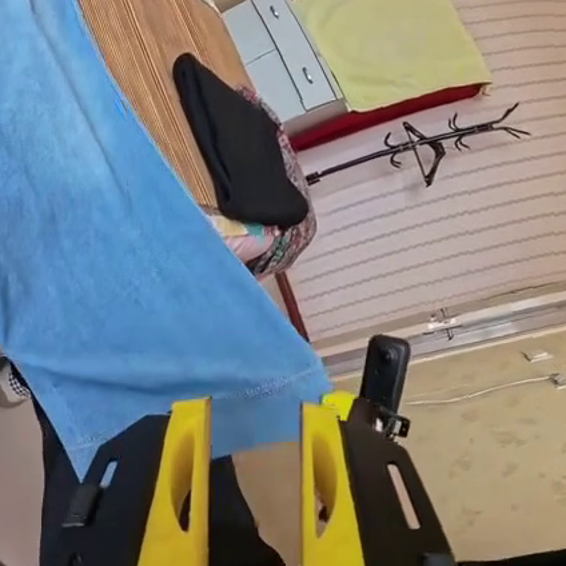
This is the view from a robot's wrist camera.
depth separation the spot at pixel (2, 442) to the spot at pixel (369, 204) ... 1.84 m
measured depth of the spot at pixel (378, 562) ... 0.06 m
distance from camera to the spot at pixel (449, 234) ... 2.43 m
